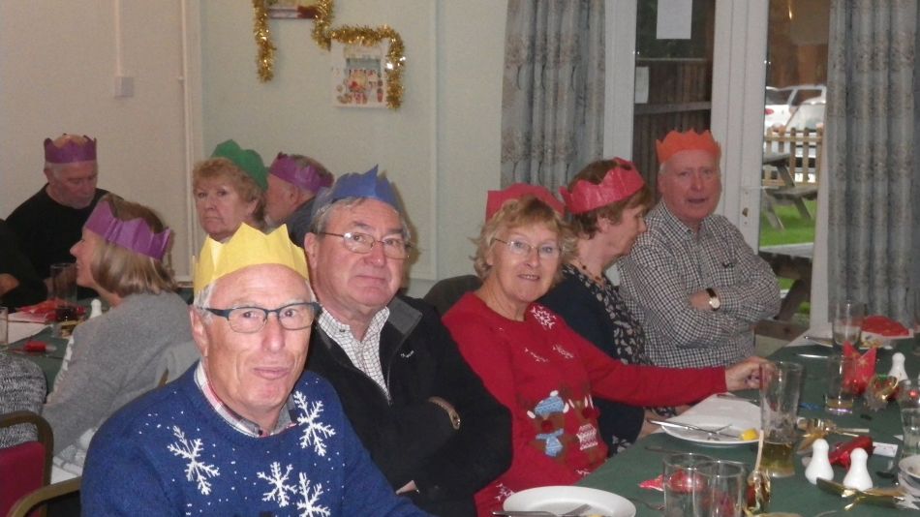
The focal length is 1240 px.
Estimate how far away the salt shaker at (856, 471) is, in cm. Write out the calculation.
Endpoints: (860, 447), (860, 491)
Real span ≈ 7.7 cm
Apparent span = 491 - 447 = 44 px
Distance from the camera = focal length · real span / apparent span = 1240 · 7.7 / 44 = 217.0 cm
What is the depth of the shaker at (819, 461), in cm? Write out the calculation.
Endpoints: (818, 438), (825, 480)
Real span ≈ 7.5 cm
Apparent span = √((825 - 818)² + (480 - 438)²) = 43 px
Distance from the camera = focal length · real span / apparent span = 1240 · 7.5 / 43 = 216.3 cm
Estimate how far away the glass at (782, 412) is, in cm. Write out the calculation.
Endpoints: (784, 361), (773, 477)
Real span ≈ 21.2 cm
Apparent span = √((784 - 773)² + (477 - 361)²) = 117 px
Distance from the camera = focal length · real span / apparent span = 1240 · 21.2 / 117 = 224.7 cm
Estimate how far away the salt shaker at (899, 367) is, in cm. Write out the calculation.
Endpoints: (895, 352), (900, 382)
Real span ≈ 7.0 cm
Apparent span = √((900 - 895)² + (382 - 352)²) = 30 px
Distance from the camera = focal length · real span / apparent span = 1240 · 7.0 / 30 = 289.3 cm
